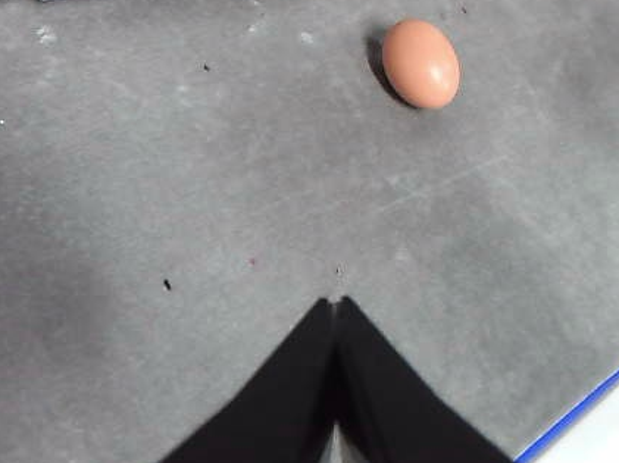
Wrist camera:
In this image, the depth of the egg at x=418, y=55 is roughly 39.8 centimetres.
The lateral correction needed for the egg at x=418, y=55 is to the right.
